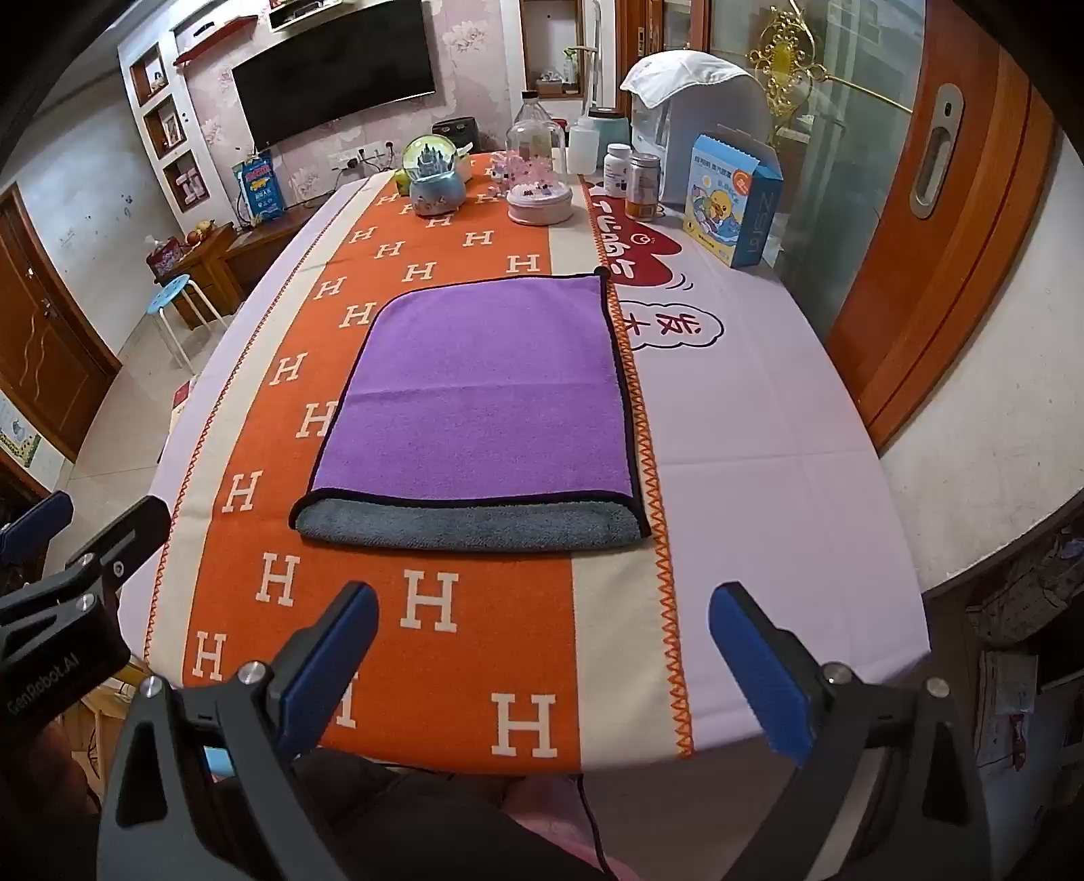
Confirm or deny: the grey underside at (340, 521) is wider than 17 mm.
yes

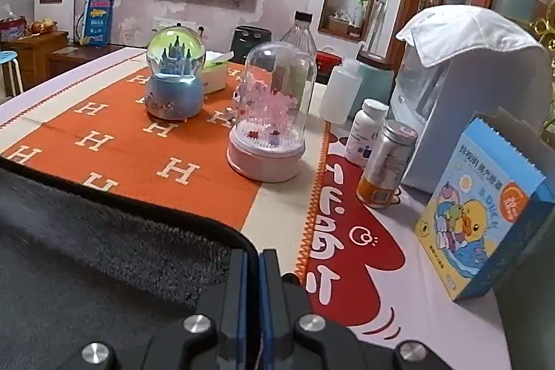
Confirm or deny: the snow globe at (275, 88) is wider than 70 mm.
yes

